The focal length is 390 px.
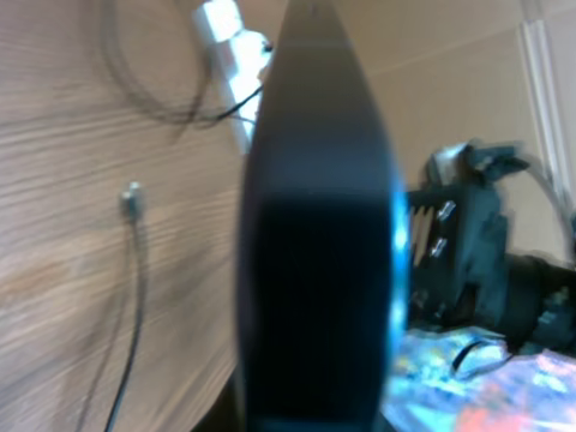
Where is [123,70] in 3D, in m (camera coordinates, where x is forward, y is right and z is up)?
(0.384, -0.164, 0.145)

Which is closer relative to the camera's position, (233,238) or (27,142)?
(27,142)

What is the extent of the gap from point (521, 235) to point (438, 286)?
2.602 ft

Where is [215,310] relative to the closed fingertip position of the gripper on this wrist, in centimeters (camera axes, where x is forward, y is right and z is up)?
(34.0, -7.9, -7.1)

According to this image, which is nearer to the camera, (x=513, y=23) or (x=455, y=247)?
(x=455, y=247)

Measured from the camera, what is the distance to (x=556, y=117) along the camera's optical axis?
0.785 metres

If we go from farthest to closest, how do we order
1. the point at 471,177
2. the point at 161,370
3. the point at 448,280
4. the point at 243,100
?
1. the point at 243,100
2. the point at 161,370
3. the point at 471,177
4. the point at 448,280

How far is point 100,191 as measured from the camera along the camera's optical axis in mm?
332

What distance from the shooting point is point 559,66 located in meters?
0.764

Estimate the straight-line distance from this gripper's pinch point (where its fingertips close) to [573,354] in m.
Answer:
0.224

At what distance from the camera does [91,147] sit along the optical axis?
333mm

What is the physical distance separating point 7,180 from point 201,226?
205mm

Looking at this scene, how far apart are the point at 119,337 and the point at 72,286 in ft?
0.196

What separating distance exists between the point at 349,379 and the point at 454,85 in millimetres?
916

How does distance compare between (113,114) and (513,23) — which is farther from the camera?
(513,23)

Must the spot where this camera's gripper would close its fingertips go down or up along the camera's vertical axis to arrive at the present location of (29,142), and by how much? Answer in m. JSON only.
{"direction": "up", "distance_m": 0.089}

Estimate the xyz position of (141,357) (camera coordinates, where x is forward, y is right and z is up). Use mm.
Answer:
(334, -127, -122)

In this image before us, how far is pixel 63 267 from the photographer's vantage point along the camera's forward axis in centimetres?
28.9

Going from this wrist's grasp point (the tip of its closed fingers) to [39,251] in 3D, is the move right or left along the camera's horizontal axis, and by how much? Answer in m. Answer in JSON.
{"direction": "left", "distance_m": 0.176}

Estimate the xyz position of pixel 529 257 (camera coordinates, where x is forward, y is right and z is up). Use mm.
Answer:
(244, 151, -26)

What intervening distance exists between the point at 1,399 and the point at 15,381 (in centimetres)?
1.2

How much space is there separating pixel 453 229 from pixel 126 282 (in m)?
0.267

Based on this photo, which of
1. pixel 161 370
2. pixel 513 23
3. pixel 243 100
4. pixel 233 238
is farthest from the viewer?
pixel 513 23

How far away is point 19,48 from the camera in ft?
0.961

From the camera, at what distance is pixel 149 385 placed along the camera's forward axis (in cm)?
33.6

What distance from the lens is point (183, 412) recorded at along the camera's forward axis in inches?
14.28

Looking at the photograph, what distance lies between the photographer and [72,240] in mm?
300
